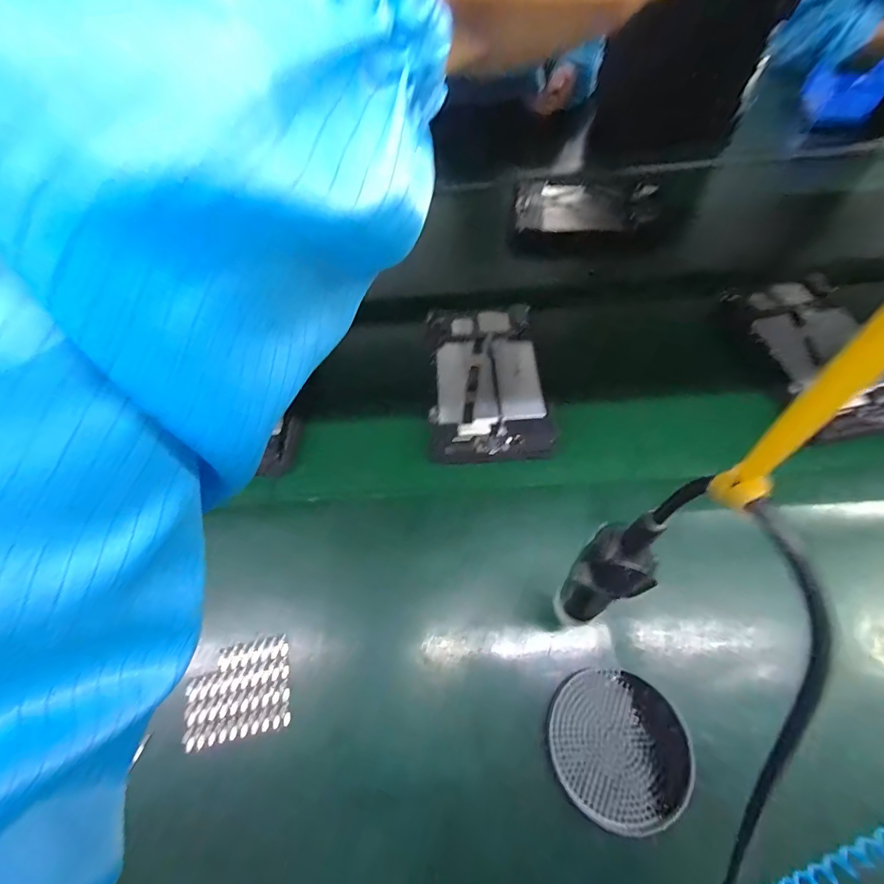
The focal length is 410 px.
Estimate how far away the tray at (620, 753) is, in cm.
35.2
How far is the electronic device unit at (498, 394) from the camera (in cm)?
54.7
